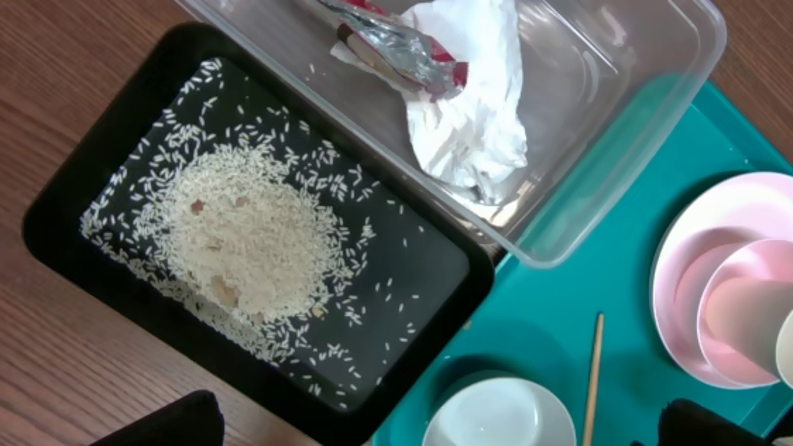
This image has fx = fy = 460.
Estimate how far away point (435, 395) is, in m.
0.381
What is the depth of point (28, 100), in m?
0.307
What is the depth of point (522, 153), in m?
0.343
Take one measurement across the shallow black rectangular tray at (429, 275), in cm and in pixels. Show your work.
Real span ≈ 29.0 cm
Edges: (97, 121), (422, 370)
Apparent span = sqrt((422 - 97)^2 + (370 - 121)^2) = 409 px
